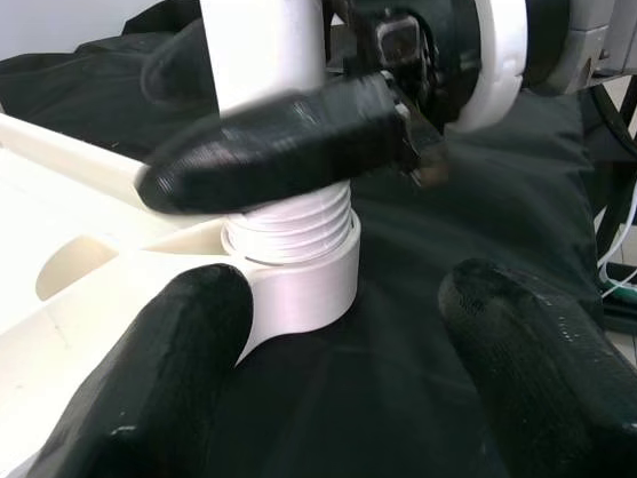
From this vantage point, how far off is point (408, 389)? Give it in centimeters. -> 19.2 centimeters
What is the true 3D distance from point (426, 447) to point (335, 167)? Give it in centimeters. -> 11.7 centimeters
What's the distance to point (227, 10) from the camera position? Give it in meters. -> 0.136 meters
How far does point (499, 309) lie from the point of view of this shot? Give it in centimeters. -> 7.7 centimeters
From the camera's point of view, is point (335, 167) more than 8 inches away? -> no
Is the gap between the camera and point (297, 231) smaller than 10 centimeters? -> no
